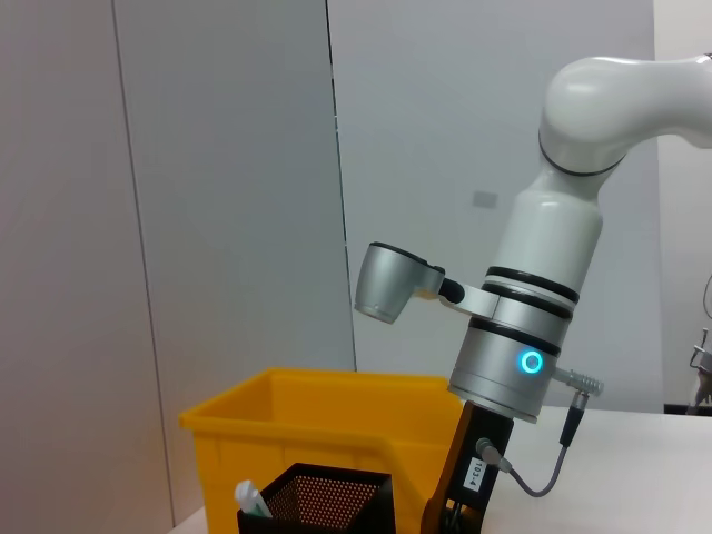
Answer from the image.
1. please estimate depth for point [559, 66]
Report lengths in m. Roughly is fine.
Somewhere near 0.83 m.
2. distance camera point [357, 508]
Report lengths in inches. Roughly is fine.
It's roughly 17 in from the lens.
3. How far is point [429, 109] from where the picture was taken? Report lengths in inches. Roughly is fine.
I'd estimate 35 in.
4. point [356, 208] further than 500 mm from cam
Yes
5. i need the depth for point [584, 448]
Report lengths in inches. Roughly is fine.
28 in or so.
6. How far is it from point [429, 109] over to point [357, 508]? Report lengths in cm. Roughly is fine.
~58 cm
